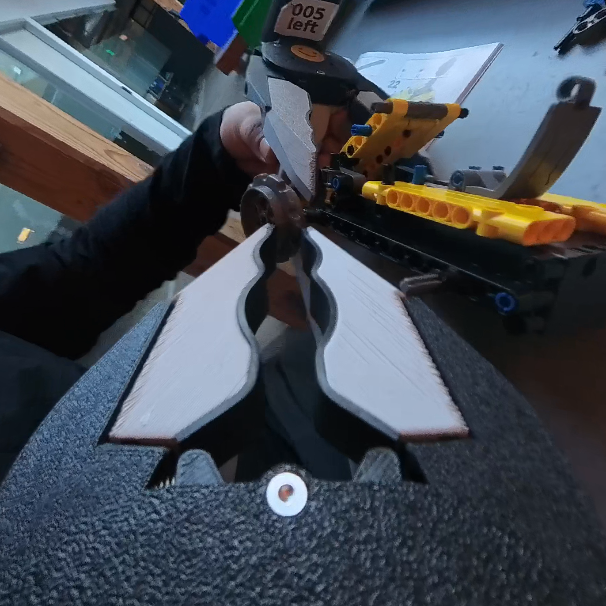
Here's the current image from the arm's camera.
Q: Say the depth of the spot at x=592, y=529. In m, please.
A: Around 0.057 meters
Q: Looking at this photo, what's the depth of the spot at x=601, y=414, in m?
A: Around 0.129 meters
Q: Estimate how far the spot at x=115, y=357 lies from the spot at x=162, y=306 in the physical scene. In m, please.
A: Around 0.018 meters
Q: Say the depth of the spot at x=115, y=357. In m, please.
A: Around 0.079 meters
